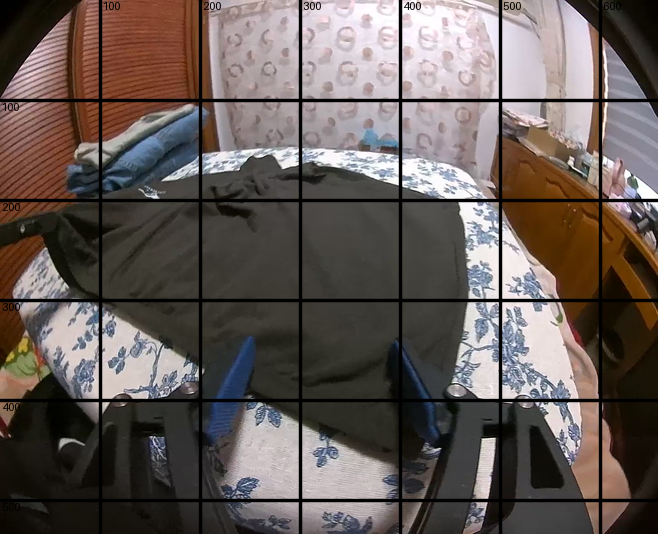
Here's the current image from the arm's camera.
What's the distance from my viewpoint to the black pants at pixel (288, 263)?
about 18.4 cm
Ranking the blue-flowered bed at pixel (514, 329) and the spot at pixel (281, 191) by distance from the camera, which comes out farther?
the spot at pixel (281, 191)
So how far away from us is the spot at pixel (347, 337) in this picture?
about 13.7 cm
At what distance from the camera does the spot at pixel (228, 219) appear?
about 23.6 cm
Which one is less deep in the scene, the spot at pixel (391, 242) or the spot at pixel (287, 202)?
the spot at pixel (391, 242)
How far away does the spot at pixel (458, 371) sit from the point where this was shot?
about 11.7 cm
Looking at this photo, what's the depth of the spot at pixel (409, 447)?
about 8.9 cm
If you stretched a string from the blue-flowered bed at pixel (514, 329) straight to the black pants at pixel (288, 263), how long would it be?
about 17.0 cm
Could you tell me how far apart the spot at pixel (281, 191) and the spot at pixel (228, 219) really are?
about 6.9 cm
